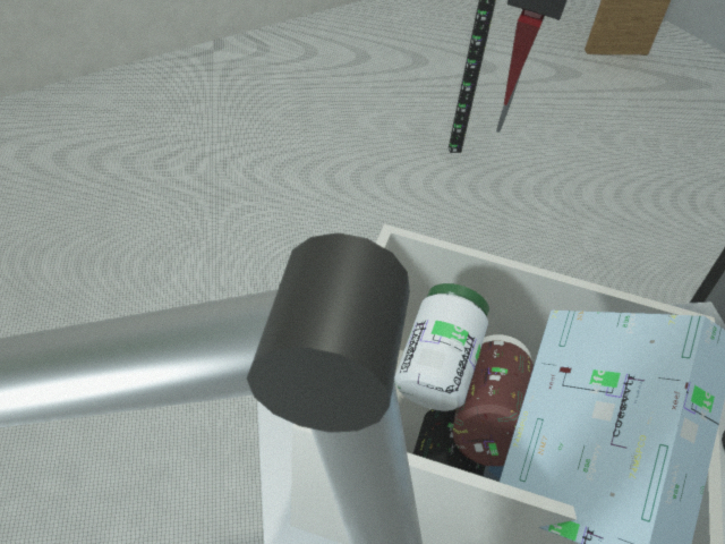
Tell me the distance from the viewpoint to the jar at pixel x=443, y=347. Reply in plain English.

Estimated at 74.6 cm.

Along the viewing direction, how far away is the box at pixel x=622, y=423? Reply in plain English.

It's 62.8 cm away.

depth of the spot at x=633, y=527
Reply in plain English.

The camera is 57.7 cm from the spot at x=633, y=527.

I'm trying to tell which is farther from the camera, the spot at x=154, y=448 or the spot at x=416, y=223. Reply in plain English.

The spot at x=416, y=223.

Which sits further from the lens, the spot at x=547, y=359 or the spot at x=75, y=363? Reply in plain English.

It's the spot at x=547, y=359.

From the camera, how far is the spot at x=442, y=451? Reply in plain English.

That's 80.7 cm.

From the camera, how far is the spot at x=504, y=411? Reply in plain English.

That's 73.3 cm.

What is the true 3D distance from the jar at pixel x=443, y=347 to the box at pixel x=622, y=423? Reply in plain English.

Close to 19.7 cm.

